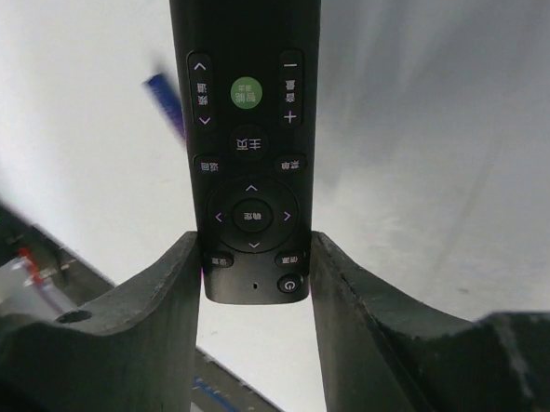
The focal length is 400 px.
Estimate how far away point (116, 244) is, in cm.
34.2
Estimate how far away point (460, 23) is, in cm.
11.5
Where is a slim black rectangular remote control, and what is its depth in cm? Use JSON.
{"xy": [243, 6], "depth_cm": 9.9}
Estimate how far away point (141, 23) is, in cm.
18.9
